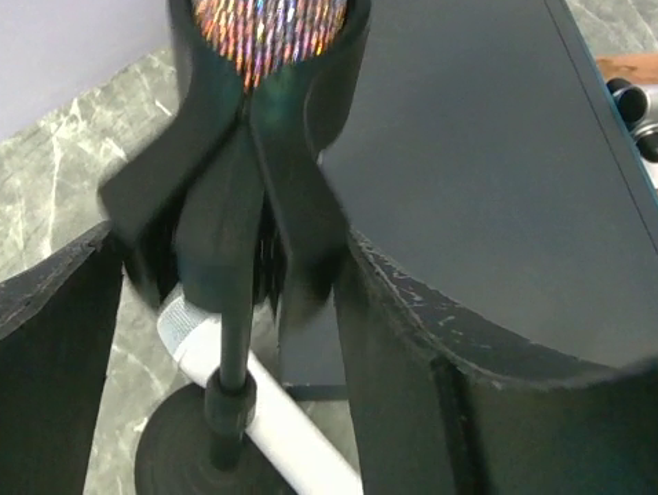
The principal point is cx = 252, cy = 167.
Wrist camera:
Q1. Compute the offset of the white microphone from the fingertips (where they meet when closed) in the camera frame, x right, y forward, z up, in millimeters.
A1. (25, 201, -139)

